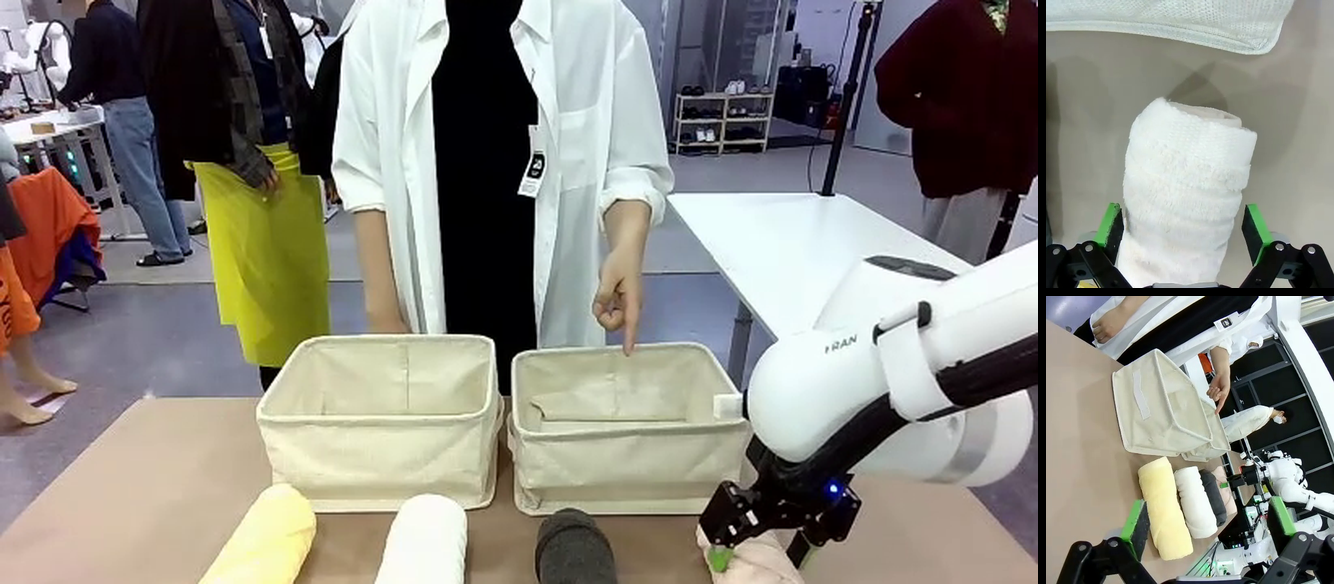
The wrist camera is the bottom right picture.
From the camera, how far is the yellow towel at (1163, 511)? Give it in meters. 0.43 m.
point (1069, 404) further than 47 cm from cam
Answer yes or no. No.
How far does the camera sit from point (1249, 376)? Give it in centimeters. 465 cm.
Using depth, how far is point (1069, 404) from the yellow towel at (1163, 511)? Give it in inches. 11 in.
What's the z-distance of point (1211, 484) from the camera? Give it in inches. 30 in.
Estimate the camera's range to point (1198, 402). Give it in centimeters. 73 cm.
